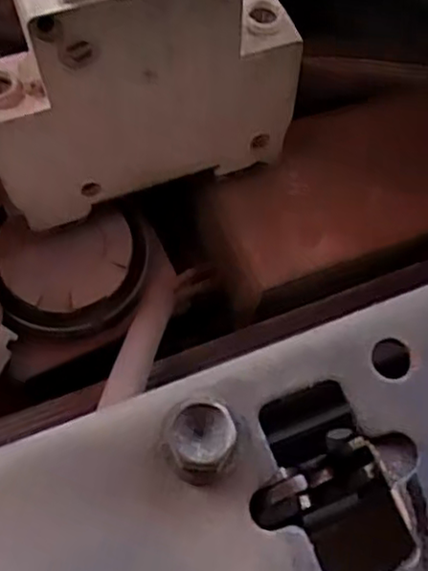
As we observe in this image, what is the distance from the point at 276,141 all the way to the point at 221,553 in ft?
0.386

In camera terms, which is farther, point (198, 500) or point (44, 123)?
point (44, 123)

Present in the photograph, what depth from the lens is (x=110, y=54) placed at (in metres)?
0.144

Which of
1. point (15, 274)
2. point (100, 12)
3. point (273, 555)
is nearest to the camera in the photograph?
point (273, 555)

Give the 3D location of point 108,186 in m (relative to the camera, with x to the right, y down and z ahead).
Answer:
(-0.027, -0.025, 0.179)

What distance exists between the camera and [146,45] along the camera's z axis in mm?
146

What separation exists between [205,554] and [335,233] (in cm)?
11.5

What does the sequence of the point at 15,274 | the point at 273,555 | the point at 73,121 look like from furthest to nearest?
the point at 15,274
the point at 73,121
the point at 273,555

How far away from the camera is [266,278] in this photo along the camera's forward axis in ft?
0.628

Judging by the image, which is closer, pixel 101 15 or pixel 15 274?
pixel 101 15

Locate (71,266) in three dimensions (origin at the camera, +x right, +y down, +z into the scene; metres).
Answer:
(-0.038, -0.005, 0.187)

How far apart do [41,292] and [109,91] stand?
0.195 ft

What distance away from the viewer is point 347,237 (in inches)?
7.76

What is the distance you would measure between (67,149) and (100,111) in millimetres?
13

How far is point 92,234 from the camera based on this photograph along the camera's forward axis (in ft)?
0.630

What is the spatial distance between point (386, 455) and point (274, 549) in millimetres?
24

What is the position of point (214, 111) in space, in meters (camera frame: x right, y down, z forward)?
(0.000, -0.043, 0.172)

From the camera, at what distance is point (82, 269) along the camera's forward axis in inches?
7.38

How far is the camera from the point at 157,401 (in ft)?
0.365

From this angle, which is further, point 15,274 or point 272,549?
point 15,274

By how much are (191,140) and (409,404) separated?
95 millimetres

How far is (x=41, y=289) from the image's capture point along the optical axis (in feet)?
0.607

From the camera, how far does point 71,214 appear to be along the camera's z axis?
18.3cm
